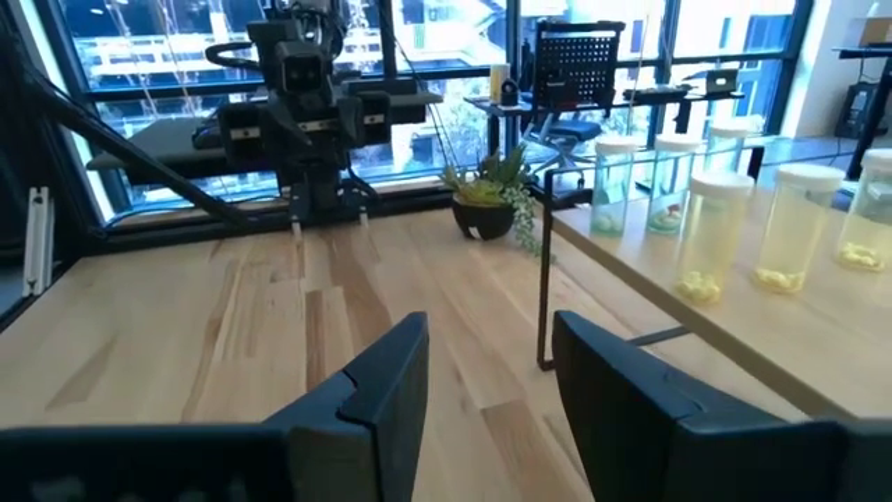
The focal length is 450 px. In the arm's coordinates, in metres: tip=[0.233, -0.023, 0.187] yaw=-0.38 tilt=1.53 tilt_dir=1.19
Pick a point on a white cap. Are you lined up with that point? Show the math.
White cap: at (818, 179)
Spot straight below the gripper: below the image
Error right in the image ~ 0.155 m
Error up in the image ~ 0.108 m
Image right, in the arm's axes = (cos(yaw), sin(yaw)) = (cos(-0.38), sin(-0.38)) = (0.929, -0.371)
Image up, in the arm's axes = (-sin(yaw), cos(yaw)) = (0.371, 0.929)
Move = error right * image right + error up * image up = 0.155 * (0.929, -0.371) + 0.108 * (0.371, 0.929) = (0.184, 0.043) m
Target = tip + move = (0.233, -0.023) + (0.184, 0.043) = (0.417, 0.020) m
Length of the move = sqrt(0.184**2 + 0.043**2) = 0.189 m
Lined up (within 0.02 m)? 0.189 >= 0.02, so no
